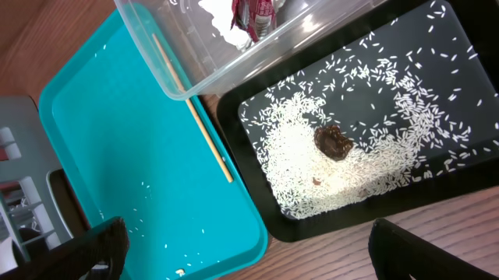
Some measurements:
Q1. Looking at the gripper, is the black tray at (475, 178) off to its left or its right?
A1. Right

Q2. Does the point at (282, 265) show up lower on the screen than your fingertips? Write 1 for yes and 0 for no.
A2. 1

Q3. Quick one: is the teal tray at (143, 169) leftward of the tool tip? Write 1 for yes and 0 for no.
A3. 1

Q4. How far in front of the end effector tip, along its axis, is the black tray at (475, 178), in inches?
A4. About 5.1 inches

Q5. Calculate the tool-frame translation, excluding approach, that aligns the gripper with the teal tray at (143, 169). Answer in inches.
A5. 6.6 inches left, then 5.5 inches down

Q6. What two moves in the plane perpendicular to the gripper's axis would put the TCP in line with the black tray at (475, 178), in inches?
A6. 8.4 inches right, then 2.4 inches down

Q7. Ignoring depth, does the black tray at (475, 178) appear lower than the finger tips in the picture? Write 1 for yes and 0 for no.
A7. 0

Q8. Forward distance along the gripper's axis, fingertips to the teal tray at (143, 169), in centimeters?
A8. About 27.0 centimeters

